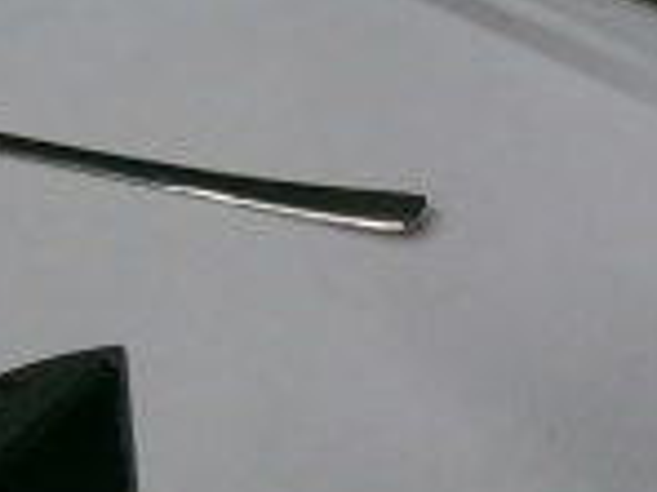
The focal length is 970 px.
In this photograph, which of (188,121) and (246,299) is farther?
(188,121)

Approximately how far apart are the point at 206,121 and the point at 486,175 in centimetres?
7.4

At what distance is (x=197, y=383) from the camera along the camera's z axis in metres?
0.182

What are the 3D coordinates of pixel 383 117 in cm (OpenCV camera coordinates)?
(1.4, -2.9, 22.6)

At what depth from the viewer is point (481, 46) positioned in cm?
23.7

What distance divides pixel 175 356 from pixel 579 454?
7.9cm

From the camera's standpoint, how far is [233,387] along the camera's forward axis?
17.9cm

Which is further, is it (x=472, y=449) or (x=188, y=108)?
(x=188, y=108)

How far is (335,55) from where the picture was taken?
0.818 ft

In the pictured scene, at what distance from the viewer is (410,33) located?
9.77 inches

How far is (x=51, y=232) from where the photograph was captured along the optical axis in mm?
224

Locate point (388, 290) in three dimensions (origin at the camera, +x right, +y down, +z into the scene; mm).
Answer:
(12, 9, 187)

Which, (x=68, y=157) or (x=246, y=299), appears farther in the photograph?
(x=68, y=157)

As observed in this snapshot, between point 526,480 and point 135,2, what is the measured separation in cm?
19.8

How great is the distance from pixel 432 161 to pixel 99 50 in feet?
0.365

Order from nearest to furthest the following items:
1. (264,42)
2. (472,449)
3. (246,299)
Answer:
(472,449) < (246,299) < (264,42)

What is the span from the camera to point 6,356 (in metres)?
0.199

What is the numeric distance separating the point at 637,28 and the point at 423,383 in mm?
113

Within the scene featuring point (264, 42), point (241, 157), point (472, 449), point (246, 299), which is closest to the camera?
point (472, 449)

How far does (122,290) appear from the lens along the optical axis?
0.205 metres

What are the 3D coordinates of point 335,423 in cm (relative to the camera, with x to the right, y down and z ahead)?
(0.2, 3.1, 16.7)

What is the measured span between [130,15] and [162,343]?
5.08 inches

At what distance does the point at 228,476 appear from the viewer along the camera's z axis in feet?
0.541
